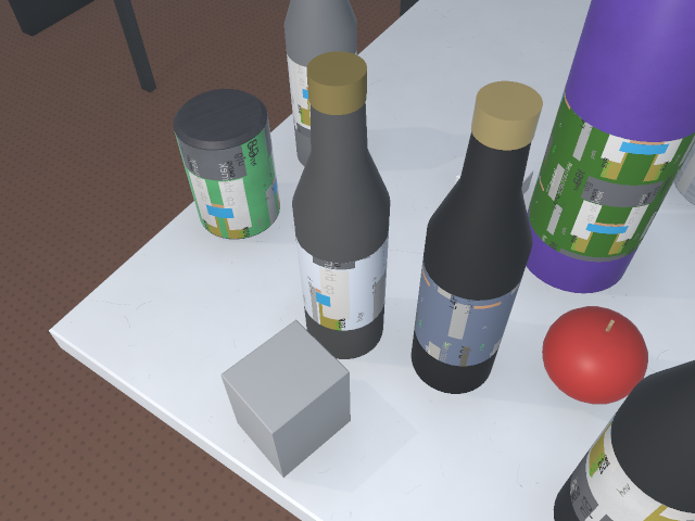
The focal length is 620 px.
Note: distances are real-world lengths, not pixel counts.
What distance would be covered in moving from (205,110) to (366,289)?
7.90 inches

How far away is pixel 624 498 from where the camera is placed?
0.994 feet

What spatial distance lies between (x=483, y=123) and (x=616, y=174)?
0.163 metres

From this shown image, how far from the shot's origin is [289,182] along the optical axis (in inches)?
23.17

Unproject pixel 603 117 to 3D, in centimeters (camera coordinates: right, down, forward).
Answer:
(15.6, -8.7, 38.4)

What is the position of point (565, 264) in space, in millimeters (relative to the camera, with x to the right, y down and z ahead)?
(167, 3, 482)

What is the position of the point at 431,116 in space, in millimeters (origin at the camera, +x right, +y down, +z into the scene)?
(87, -150, 648)

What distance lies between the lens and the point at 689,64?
13.41 inches

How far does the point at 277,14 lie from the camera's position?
2.396 m

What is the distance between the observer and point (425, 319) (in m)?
0.402

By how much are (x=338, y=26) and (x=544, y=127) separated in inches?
10.15

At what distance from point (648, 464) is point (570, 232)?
21.5 cm

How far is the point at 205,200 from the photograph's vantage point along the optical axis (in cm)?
50.8

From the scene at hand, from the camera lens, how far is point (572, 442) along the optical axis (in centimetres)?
42.4

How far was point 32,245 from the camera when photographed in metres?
1.658

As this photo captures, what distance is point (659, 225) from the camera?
0.547 metres
